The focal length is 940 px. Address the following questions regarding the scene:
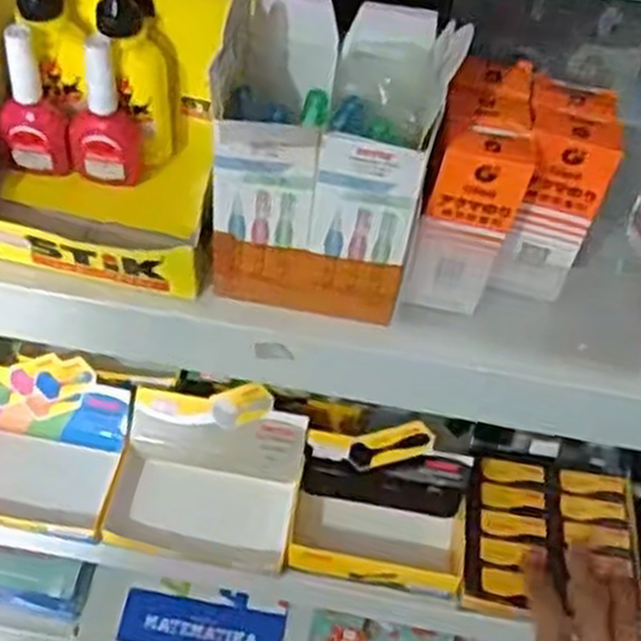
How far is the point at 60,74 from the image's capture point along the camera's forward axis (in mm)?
489

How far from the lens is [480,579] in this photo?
68.7 centimetres

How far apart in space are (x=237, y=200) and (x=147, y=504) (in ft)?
1.226

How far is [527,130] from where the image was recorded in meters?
0.420

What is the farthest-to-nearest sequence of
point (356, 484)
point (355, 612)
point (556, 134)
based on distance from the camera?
point (355, 612) → point (356, 484) → point (556, 134)

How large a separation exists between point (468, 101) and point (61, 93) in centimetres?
21.8

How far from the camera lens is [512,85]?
0.437 m

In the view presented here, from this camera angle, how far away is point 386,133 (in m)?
0.404

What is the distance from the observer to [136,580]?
3.043 feet

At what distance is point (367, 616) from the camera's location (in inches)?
35.85

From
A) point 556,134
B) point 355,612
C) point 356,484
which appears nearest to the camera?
point 556,134

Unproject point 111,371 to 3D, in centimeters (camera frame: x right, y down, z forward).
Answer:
(-16.1, 3.9, 72.2)

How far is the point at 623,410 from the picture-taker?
484 mm

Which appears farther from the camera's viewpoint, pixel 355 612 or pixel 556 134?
pixel 355 612

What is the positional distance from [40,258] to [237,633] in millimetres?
576

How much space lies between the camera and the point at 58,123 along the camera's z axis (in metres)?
0.496

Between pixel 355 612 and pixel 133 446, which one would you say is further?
pixel 355 612

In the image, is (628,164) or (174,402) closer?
(628,164)

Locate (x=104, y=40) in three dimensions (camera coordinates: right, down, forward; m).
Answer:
(-0.107, -0.139, 0.459)

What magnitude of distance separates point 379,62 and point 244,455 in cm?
37.7

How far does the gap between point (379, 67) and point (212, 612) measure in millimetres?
659

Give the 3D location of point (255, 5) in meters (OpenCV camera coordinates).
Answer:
(-0.029, -0.141, 0.419)

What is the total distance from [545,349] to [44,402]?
1.329ft
